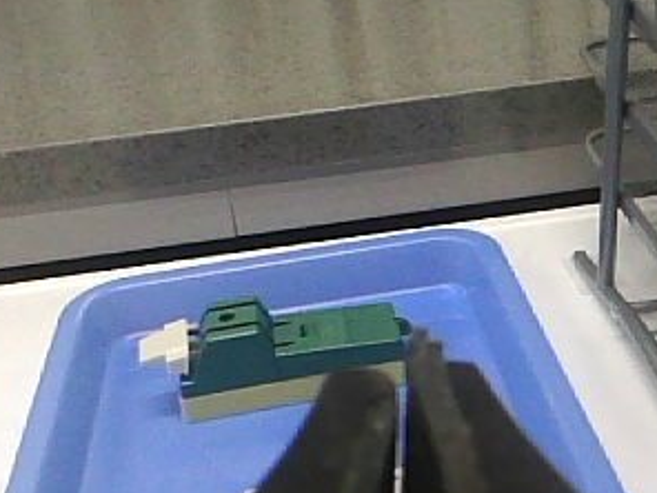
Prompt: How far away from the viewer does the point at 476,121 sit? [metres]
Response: 0.730 m

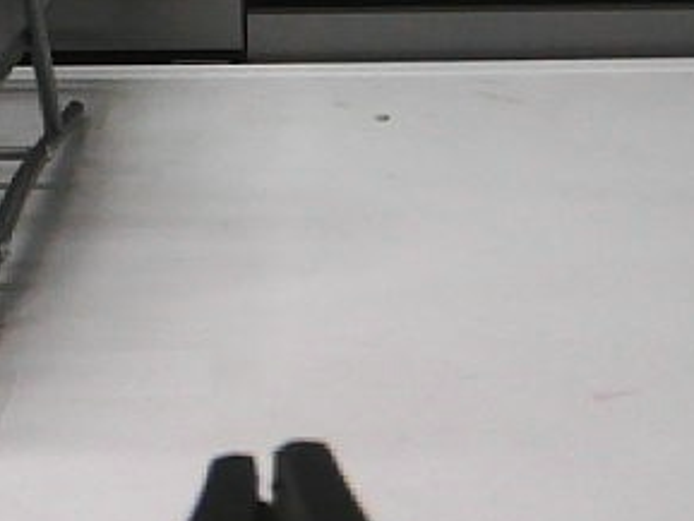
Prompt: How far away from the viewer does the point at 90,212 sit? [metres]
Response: 0.566 m

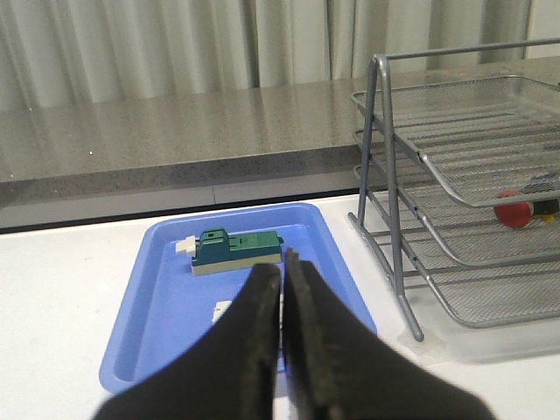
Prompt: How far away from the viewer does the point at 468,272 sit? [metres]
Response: 0.517 m

